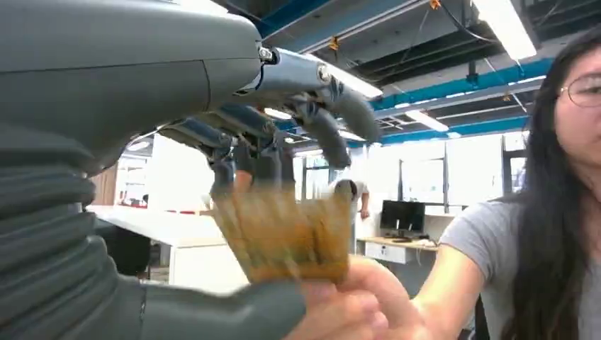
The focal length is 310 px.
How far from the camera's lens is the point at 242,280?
458 mm

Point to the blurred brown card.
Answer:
(283, 237)
